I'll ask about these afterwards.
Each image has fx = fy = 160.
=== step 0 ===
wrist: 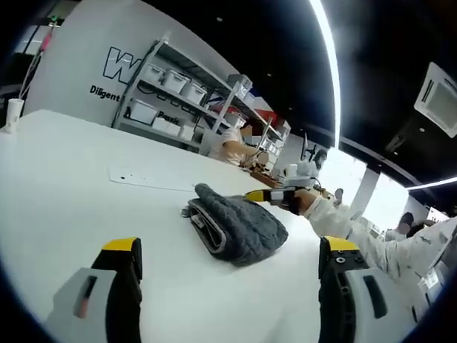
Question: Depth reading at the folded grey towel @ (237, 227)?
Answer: About 0.242 metres.

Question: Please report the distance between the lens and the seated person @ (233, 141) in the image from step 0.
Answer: The seated person @ (233, 141) in the image from step 0 sits about 1.466 metres away.

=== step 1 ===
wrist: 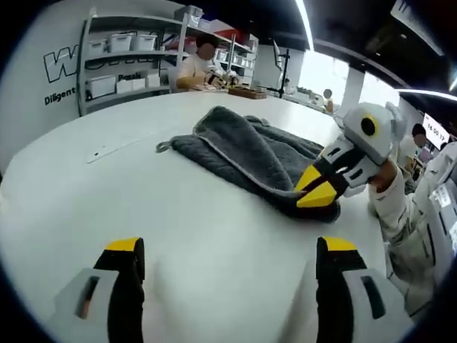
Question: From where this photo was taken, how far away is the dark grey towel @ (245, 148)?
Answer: I'd say 0.286 metres.

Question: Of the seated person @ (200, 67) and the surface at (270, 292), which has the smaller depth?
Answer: That's the surface at (270, 292).

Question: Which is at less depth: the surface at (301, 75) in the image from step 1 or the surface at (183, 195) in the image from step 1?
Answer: Going with the surface at (183, 195) in the image from step 1.

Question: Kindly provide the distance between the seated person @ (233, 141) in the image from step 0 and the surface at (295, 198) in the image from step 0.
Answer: Estimated: 1.136 metres.

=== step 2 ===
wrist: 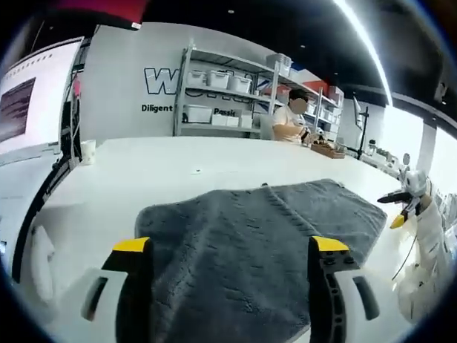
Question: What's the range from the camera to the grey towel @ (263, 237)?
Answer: Its depth is about 0.254 metres.

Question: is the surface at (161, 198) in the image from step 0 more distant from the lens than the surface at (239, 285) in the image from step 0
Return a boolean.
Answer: true

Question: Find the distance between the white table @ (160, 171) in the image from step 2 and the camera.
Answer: That's 0.459 metres.

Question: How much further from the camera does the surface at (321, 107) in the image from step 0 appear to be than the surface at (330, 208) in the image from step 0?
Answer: The surface at (321, 107) in the image from step 0 sits 2.981 metres further back.

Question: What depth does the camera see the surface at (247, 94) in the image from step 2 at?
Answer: Roughly 2.216 metres from the viewpoint.

